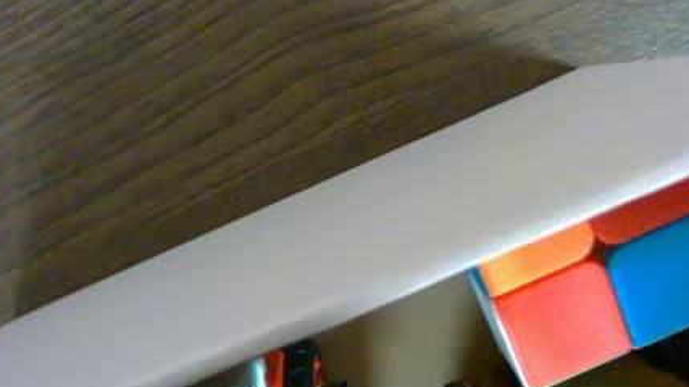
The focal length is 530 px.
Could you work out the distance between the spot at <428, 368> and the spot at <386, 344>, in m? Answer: Best guess: 0.016 m.
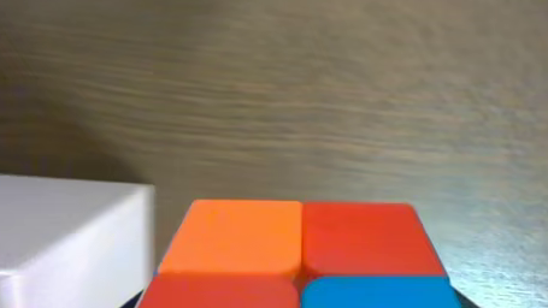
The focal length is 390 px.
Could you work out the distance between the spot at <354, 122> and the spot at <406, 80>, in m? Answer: Best guess: 0.035 m.
